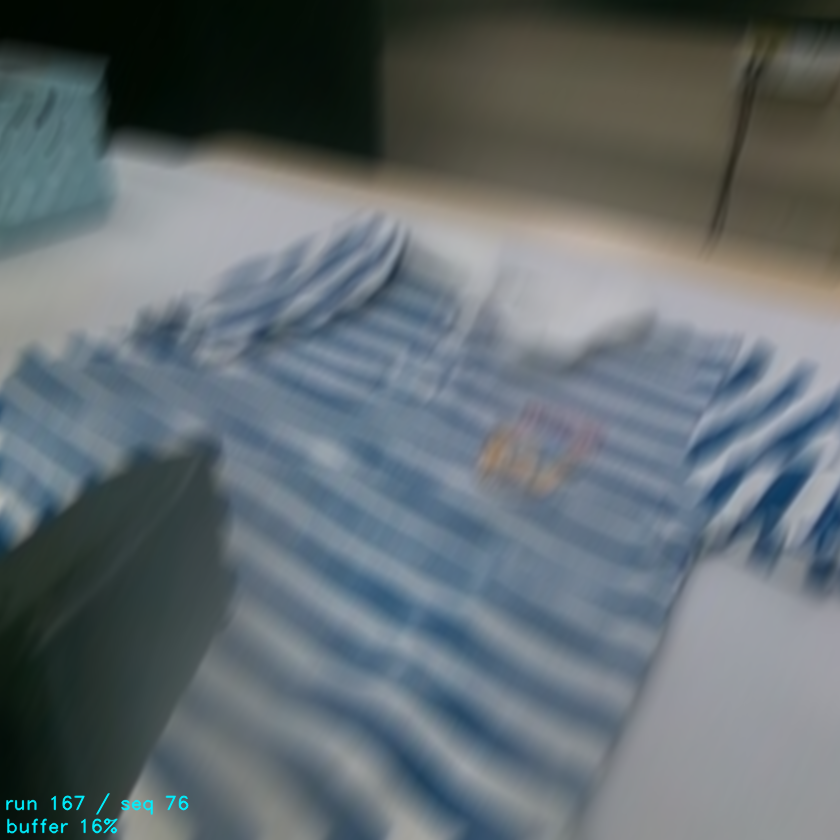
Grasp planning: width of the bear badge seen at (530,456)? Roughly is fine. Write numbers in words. four centimetres
